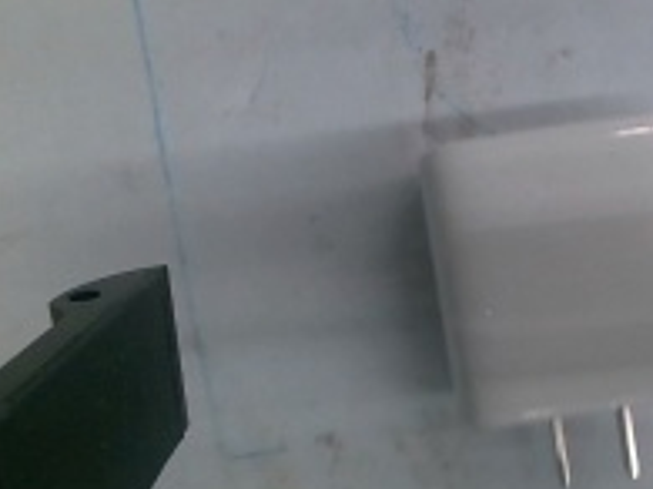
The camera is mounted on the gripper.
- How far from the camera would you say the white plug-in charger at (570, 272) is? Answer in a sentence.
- The white plug-in charger at (570, 272) sits about 128 mm away.
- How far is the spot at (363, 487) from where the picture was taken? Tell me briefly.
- Depth: 146 mm.
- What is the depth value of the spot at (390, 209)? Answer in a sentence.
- It's roughly 148 mm from the lens.
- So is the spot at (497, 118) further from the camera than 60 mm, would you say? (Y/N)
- Y
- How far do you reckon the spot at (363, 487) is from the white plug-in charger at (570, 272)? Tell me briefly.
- roughly 61 mm
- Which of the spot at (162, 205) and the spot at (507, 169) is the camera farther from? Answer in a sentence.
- The spot at (162, 205) is farther.
